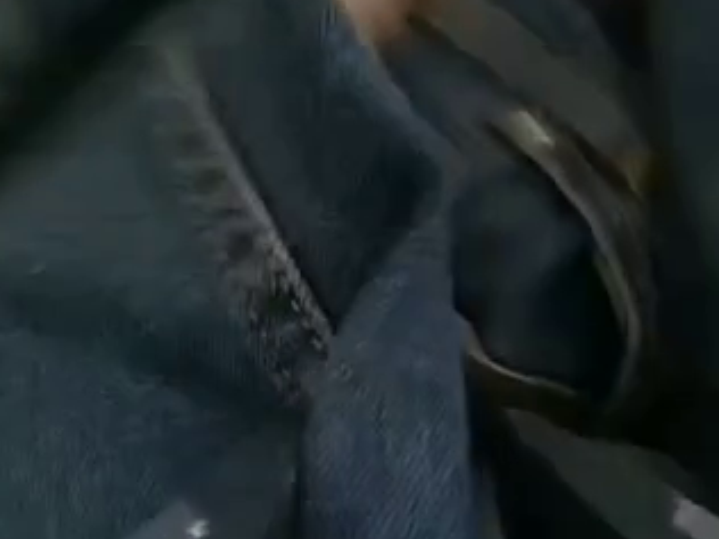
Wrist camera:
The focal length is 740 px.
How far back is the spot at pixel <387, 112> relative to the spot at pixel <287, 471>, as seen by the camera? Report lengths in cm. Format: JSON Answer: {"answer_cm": 3.7}
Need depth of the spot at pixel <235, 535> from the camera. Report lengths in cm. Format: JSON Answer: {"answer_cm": 6.6}
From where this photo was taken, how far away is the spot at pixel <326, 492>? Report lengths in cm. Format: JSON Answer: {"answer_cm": 8.5}
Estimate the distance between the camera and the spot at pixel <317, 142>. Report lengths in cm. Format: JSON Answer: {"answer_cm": 12.4}
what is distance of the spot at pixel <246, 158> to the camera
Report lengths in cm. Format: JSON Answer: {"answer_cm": 12.6}
